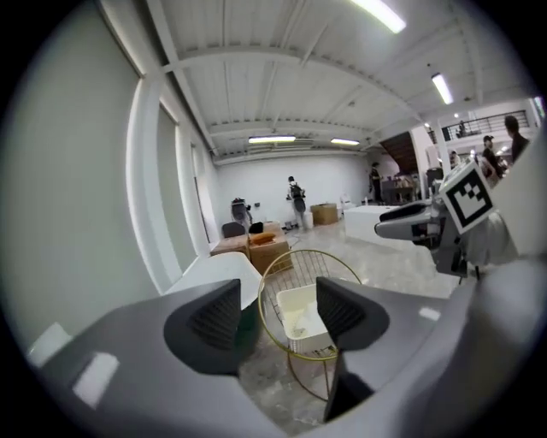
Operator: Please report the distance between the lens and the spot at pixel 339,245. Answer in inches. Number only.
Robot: 85.8
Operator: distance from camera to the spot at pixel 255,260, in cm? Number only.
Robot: 169.4
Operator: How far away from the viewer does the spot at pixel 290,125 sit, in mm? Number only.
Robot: 2535
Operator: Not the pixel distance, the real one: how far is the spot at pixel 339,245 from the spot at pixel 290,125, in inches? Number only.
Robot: 108.0
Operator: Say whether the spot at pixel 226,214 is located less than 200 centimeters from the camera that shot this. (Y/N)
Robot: N
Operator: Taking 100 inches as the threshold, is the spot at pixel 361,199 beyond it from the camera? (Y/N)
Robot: Y
